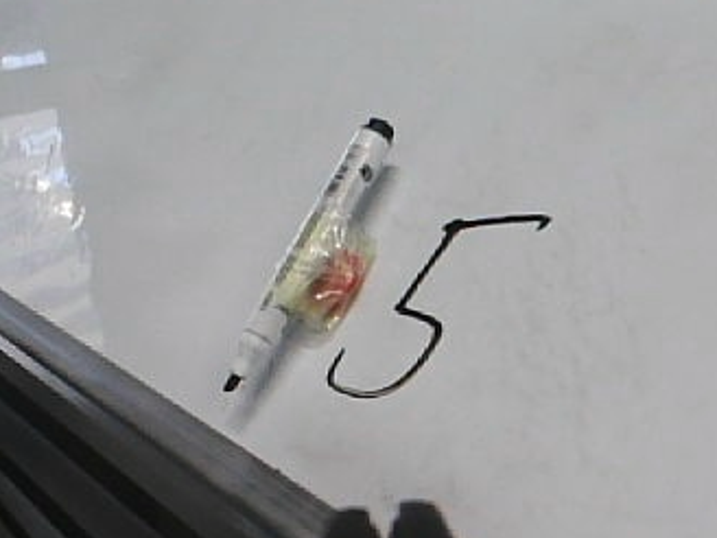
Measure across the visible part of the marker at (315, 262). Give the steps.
Physical size ≈ 3.5 cm
Edge pixels: (290, 248), (360, 288)
Size in pixels = sqrt((360 - 290)^2 + (288 - 248)^2) = 81 px
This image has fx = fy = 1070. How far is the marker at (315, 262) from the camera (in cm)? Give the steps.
Depth = focal length * physical size / size in pixels = 1070 * 3.5 / 81 = 46.2 cm
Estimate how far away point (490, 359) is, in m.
0.392
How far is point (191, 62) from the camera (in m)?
0.635
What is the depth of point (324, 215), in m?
0.459
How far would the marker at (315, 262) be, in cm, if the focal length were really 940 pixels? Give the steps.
Depth = focal length * physical size / size in pixels = 940 * 3.5 / 81 = 40.6 cm
